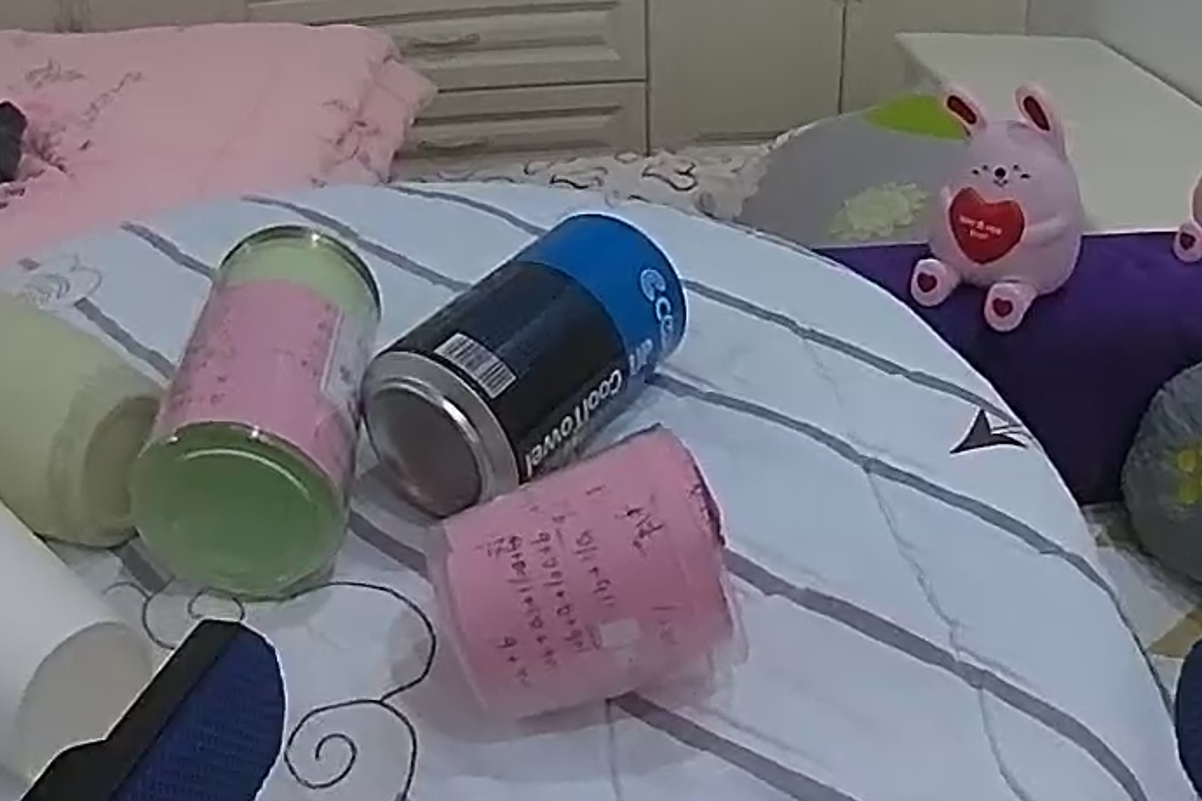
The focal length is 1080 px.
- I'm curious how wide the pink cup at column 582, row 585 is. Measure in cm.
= 6.7
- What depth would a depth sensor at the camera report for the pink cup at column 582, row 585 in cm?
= 23.8
